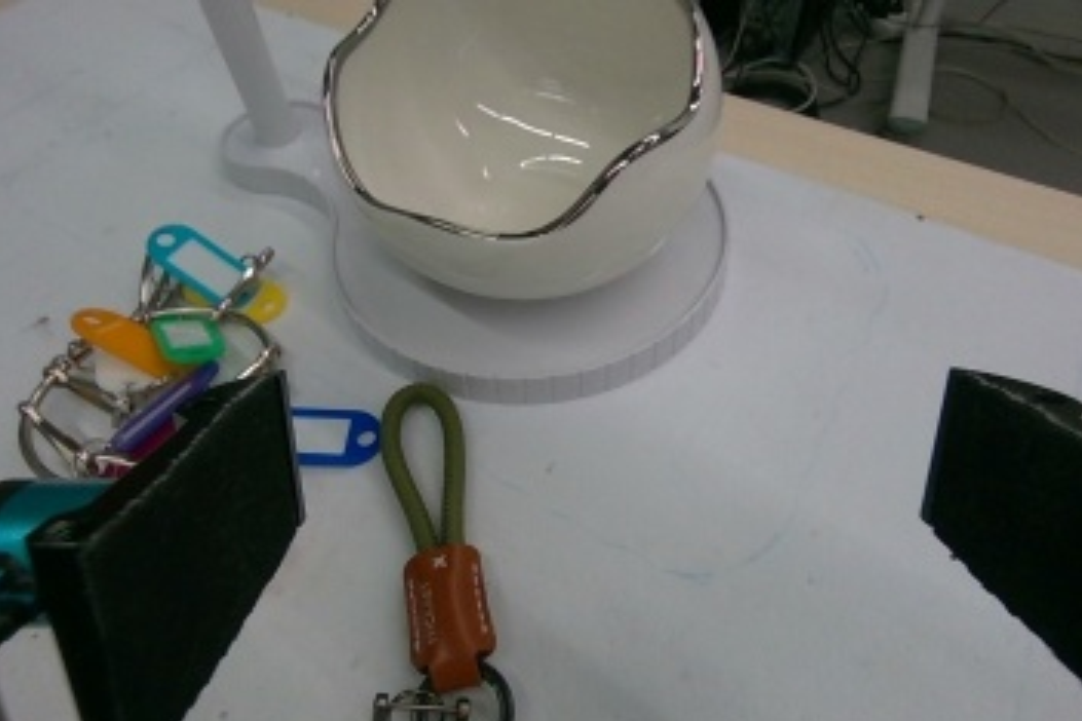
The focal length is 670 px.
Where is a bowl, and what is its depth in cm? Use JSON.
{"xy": [522, 112], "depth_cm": 27.3}
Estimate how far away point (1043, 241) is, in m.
0.302
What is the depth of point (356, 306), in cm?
26.0
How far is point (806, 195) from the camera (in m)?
0.305
